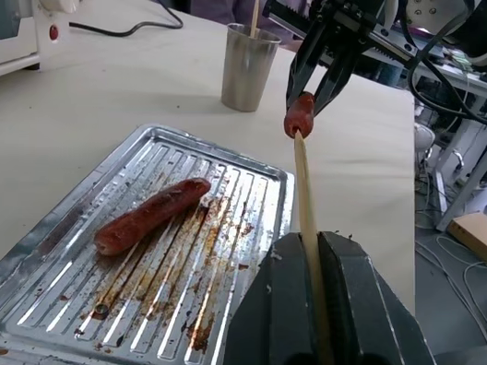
Query: Please work out how wide the cup at x=246, y=66 is. I need it in inches.
Result: 2.1 in
Query: What's the straight distance from the cup at x=246, y=66 over to the wooden skewer at x=304, y=217 in inches?
Result: 14.3 in
Query: Between the cup at x=246, y=66 and the wooden skewer at x=304, y=217, what's closest to the camera?
Result: The wooden skewer
